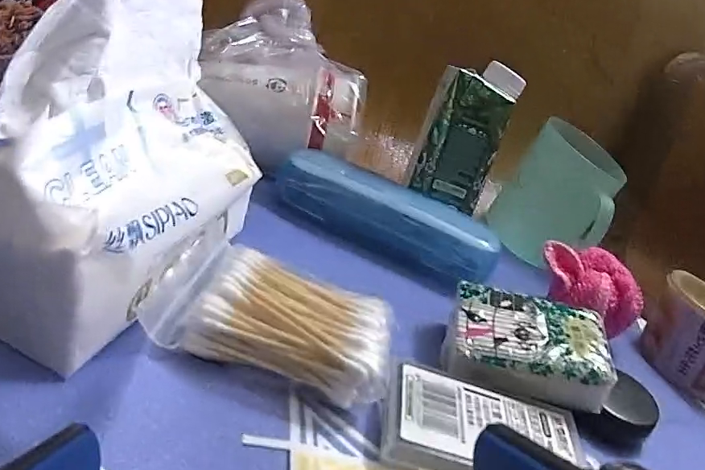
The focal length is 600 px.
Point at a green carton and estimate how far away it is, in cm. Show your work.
Location: (466, 133)
Endpoints: (426, 116), (500, 145)
Apparent size = √((500 - 426)² + (145 - 116)²) = 79 px
Physical size ≈ 5.1 cm
Distance = focal length · physical size / apparent size = 600 · 5.1 / 79 = 38.7 cm
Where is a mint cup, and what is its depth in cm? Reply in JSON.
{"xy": [554, 189], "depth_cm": 41.2}
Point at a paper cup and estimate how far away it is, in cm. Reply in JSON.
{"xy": [699, 334], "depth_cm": 31.3}
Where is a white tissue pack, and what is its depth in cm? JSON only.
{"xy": [72, 229], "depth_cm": 16.3}
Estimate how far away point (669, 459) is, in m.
0.252
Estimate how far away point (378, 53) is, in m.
0.472
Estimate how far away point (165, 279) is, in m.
0.220
